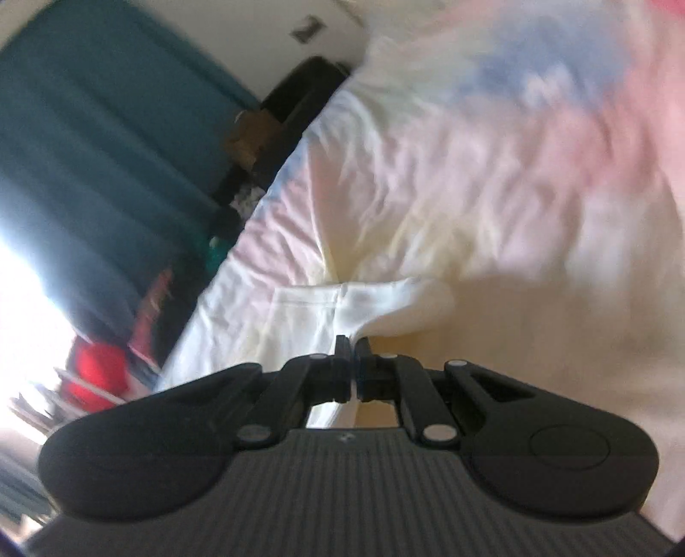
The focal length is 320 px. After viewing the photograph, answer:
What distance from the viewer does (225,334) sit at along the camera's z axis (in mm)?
436

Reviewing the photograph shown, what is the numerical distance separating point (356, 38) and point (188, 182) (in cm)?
103.0

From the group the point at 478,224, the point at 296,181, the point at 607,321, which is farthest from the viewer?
the point at 296,181

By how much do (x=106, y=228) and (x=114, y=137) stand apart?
0.456 m

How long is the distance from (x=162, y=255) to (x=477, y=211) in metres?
1.464

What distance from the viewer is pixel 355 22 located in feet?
3.072

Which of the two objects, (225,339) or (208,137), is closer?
(225,339)

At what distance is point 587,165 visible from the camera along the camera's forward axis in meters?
0.187

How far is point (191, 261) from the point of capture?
4.644ft

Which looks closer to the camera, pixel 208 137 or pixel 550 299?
pixel 550 299

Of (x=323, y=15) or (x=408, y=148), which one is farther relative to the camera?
(x=323, y=15)

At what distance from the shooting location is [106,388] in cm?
94.5

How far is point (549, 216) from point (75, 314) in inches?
65.81

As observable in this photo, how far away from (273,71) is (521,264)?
5.349 ft

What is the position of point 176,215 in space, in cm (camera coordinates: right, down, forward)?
(-83.1, -26.4, 137.5)

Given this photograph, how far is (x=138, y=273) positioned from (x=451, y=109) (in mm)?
1450

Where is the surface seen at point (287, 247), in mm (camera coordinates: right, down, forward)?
(-88, -33, 463)

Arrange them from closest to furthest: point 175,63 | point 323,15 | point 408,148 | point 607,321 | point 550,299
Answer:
point 607,321 < point 550,299 < point 408,148 < point 323,15 < point 175,63

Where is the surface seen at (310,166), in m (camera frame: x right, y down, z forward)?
(-0.069, -0.192, 0.569)

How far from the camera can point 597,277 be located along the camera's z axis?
0.507ft

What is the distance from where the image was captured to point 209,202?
146.9cm

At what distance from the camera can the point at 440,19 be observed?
1.794 feet

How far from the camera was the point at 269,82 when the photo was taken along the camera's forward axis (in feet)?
4.796
